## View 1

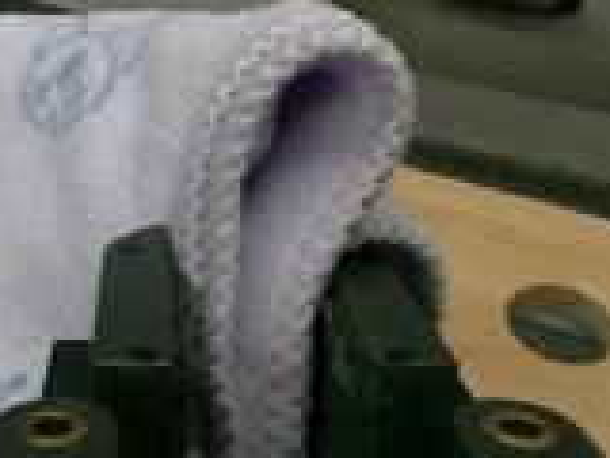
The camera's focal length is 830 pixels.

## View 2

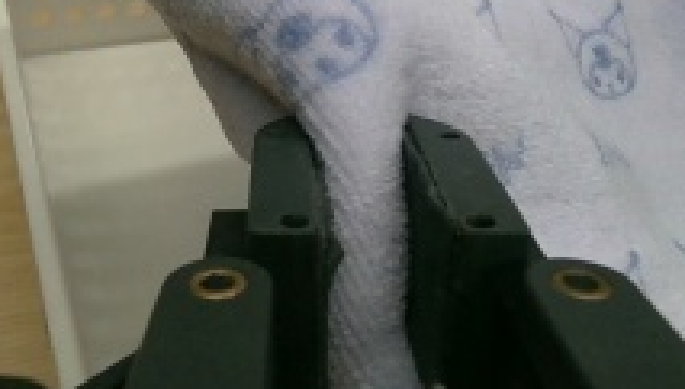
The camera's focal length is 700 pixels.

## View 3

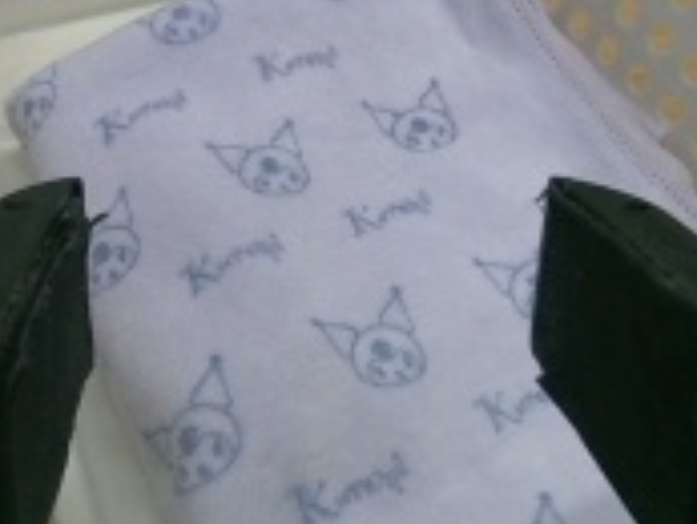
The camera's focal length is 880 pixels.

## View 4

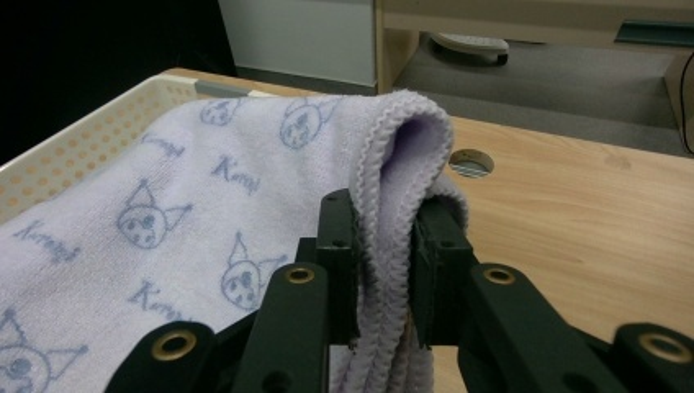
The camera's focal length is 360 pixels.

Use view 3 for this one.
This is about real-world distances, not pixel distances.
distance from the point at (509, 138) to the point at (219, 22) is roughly 9.4cm
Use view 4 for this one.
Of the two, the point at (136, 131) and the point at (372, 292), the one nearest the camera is the point at (372, 292).
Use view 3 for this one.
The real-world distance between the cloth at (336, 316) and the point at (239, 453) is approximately 4.4cm.
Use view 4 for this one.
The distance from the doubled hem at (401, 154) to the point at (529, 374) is 5.7cm.
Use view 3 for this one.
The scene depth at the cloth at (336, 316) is 21.7cm.
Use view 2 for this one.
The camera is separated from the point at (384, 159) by 10.5cm.
